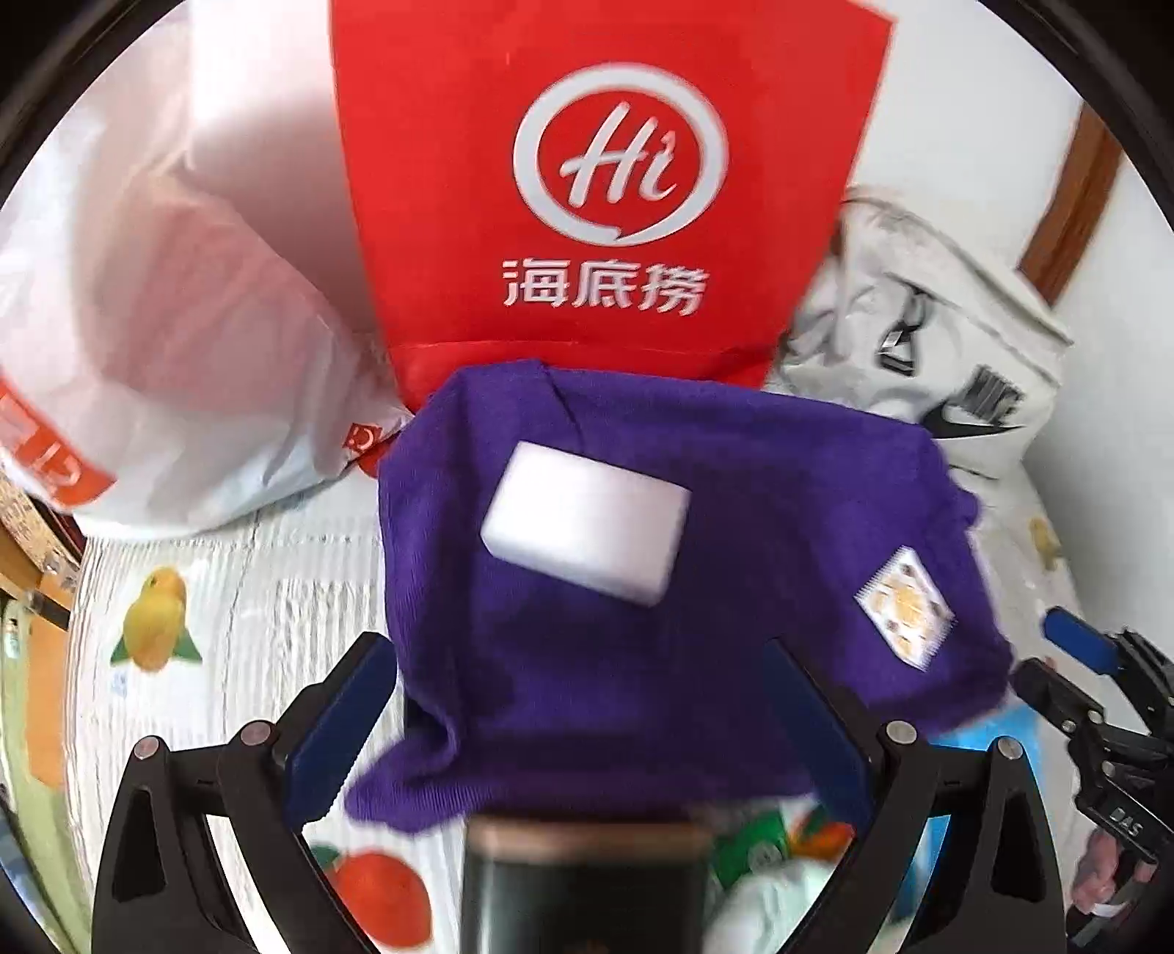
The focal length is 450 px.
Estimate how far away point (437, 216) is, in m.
0.154
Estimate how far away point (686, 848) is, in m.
0.108
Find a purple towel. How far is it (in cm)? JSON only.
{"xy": [552, 693], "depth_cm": 18.4}
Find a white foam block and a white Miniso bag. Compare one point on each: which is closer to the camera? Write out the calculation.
White foam block: pixel (593, 525), depth ≈ 18.8 cm
White Miniso bag: pixel (910, 323), depth ≈ 22.5 cm
Depths: 18.8 < 22.5
Closer: white foam block
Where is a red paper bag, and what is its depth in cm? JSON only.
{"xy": [601, 183], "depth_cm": 14.8}
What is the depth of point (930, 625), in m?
0.214
